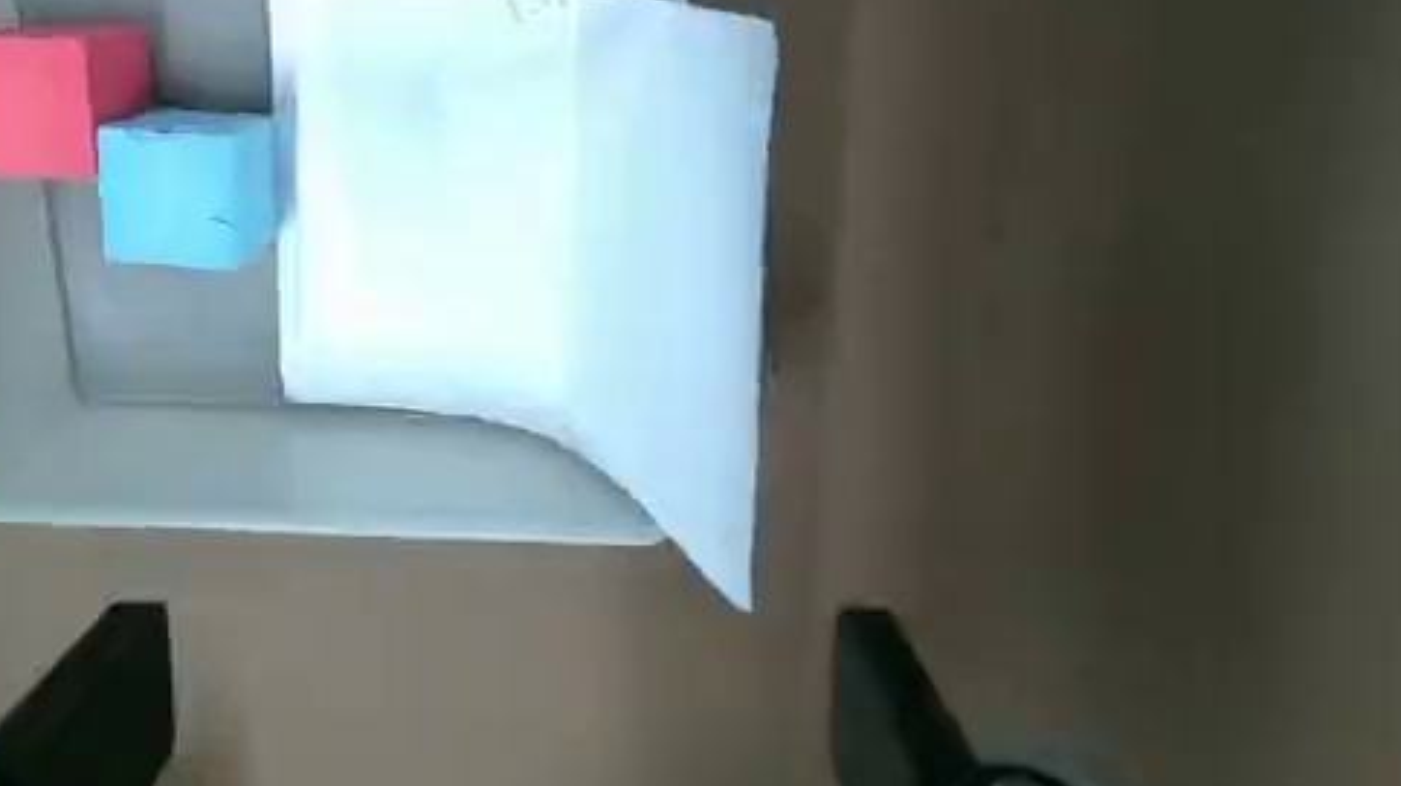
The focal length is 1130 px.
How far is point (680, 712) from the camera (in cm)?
60.8
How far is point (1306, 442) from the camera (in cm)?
53.7
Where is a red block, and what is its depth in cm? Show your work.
Pixel: (30, 91)
Edge pixels: (52, 27), (52, 178)
Size in the image = 178 - 27 = 151 px
True size ≈ 6.5 cm
Distance from the camera = focal length * true size / size in the image = 1130 * 6.5 / 151 = 48.6 cm
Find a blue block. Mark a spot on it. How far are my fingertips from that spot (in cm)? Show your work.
Where the fingertips would meet: at (508, 625), depth ≈ 15.6 cm
Blue block: at (187, 178), depth ≈ 48.4 cm
Forward = object depth - fingertip depth = 48.4 - 15.6 = 32.8 cm
Right of the fingertips ≈ -15.5 cm
Down from the fingertips ≈ -8.6 cm
Straight-line distance = sqrt(forward^2 + right^2 + down^2) = sqrt(32.8^2 + (-15.5)^2 + (-8.6)^2) = 37.3 cm
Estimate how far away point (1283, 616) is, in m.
0.563
